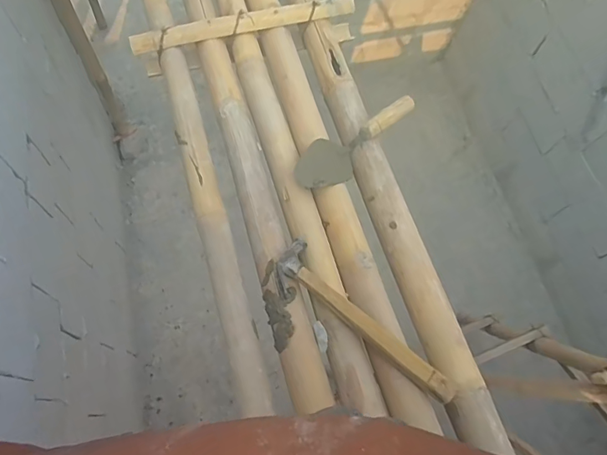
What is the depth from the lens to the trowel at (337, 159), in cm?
76.0
